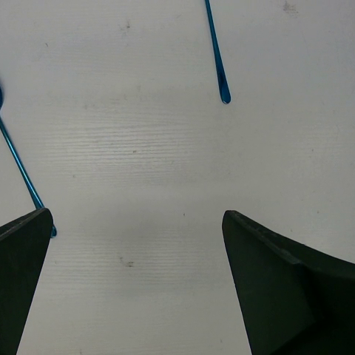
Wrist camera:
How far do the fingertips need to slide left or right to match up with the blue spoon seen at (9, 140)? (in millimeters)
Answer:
Just about 151 millimeters left.
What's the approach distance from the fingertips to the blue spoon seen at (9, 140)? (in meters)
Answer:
0.158 meters.
